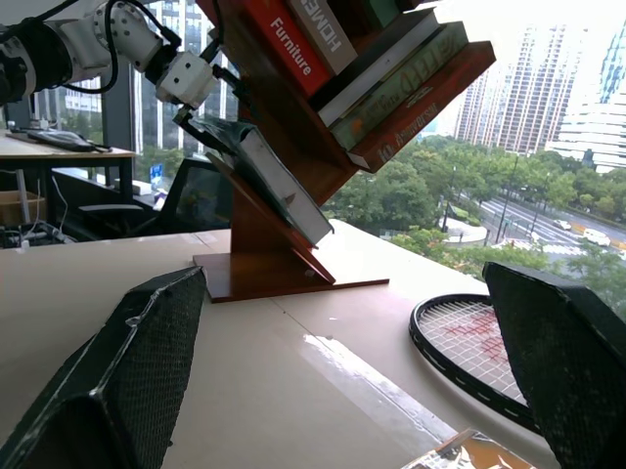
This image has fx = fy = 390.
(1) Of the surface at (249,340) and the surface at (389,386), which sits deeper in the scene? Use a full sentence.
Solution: Of the surface at (249,340) and the surface at (389,386), the camera is farther from the surface at (249,340).
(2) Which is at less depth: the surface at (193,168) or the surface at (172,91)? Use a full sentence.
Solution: Of the surface at (193,168) and the surface at (172,91), the lower depth value goes to the surface at (172,91).
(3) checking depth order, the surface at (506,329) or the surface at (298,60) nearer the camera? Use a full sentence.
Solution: Of the surface at (506,329) and the surface at (298,60), nearest the camera position is the surface at (506,329).
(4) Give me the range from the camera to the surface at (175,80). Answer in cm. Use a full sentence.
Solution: The distance between the camera and the surface at (175,80) comes out to 41.8cm.
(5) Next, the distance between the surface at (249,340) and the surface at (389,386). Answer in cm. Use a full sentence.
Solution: The direct distance between the surface at (249,340) and the surface at (389,386) works out to 15.4cm.
